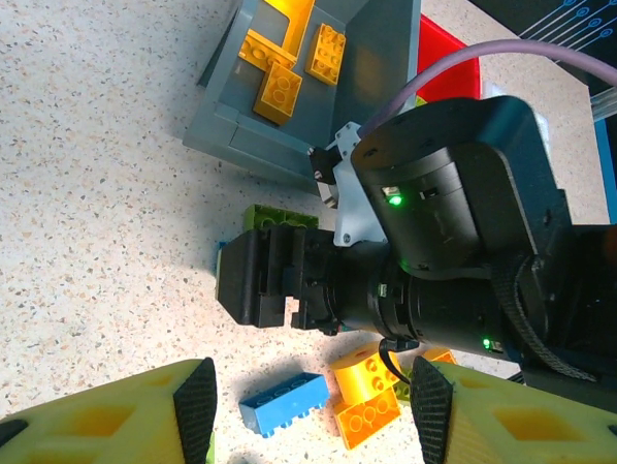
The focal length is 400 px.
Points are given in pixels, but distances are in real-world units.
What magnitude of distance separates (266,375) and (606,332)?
24.9 cm

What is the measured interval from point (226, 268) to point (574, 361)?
0.651 ft

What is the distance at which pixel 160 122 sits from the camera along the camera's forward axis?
0.333 m

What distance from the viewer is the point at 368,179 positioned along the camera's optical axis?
0.527ft

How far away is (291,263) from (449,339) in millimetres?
102

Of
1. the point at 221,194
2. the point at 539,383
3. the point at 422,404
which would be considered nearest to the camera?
the point at 422,404

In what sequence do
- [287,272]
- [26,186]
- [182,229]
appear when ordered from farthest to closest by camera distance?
[182,229], [26,186], [287,272]

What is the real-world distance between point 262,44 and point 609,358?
1.135ft

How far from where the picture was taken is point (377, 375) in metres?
0.337

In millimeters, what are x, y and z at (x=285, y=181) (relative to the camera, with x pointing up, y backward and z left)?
(43, -345, 20)

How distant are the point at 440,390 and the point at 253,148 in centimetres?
26.7

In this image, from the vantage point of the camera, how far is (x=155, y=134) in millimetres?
328

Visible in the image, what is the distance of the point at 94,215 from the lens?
29.1cm

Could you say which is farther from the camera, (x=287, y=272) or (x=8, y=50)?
(x=8, y=50)

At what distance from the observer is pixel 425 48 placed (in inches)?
17.64

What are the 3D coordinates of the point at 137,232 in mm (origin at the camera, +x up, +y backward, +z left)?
(0, -304, 130)

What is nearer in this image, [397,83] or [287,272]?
[287,272]

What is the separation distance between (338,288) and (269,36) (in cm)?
28.9

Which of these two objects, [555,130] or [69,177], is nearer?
[69,177]

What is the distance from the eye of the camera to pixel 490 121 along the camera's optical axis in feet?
0.462

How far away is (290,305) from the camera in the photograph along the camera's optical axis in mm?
352

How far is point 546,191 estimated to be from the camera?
0.506 feet

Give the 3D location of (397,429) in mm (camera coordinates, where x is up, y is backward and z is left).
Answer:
(-189, -382, -85)
